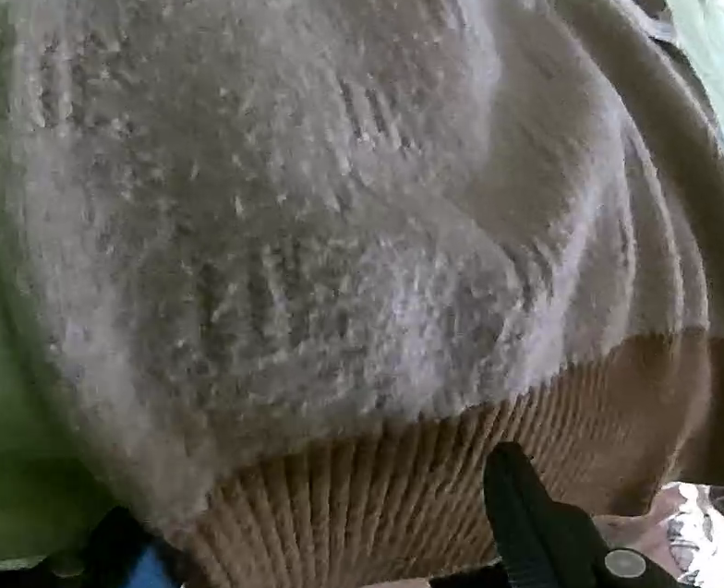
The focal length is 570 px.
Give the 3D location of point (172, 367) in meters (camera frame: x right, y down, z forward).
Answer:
(-0.032, 0.012, 0.092)

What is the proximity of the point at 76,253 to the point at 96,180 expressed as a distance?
1.3 centimetres

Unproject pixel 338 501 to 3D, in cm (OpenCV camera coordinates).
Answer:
(-0.5, 4.2, 11.2)

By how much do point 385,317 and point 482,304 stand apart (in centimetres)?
2.8

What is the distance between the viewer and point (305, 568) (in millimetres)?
108

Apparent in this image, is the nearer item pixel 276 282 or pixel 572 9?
pixel 276 282

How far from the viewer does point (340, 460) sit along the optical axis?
11.0 centimetres

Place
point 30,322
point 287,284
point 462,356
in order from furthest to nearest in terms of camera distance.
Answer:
point 462,356, point 287,284, point 30,322

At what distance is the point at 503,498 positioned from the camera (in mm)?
97

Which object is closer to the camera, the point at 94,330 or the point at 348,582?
the point at 94,330

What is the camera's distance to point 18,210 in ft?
0.257

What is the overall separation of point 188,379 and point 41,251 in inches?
1.29

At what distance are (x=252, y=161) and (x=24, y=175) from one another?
0.040 m

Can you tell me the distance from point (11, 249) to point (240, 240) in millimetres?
39

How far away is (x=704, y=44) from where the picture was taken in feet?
1.838

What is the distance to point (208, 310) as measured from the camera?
0.310 ft

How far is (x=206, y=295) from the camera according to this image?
9.4 centimetres

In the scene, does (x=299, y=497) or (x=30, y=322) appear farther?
(x=299, y=497)

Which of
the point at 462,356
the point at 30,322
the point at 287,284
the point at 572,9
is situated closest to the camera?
the point at 30,322

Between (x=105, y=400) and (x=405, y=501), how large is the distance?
0.070 meters

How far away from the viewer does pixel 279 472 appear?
0.103 metres

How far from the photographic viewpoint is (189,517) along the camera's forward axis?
8.9cm

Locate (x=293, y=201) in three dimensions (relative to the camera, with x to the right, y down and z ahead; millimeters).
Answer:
(-12, -17, 101)
